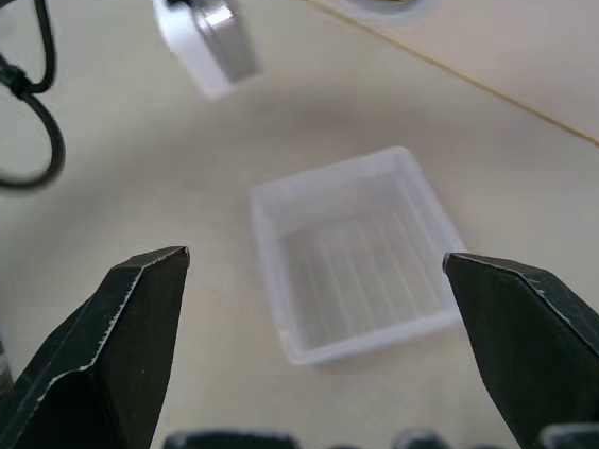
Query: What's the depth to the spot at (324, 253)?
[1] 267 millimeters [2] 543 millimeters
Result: [1] 267 millimeters
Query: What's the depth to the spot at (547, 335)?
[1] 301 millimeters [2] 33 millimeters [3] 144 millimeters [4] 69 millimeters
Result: [4] 69 millimeters
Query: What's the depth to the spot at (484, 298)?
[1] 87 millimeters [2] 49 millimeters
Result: [1] 87 millimeters
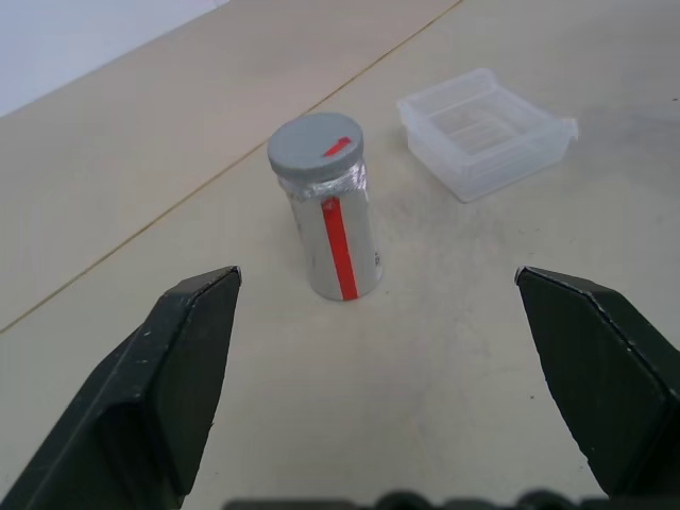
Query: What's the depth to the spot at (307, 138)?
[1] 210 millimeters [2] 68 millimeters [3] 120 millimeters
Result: [1] 210 millimeters
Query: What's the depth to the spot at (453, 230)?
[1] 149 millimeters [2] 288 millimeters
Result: [2] 288 millimeters
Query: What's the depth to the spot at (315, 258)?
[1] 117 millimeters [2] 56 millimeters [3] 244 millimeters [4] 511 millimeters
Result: [3] 244 millimeters
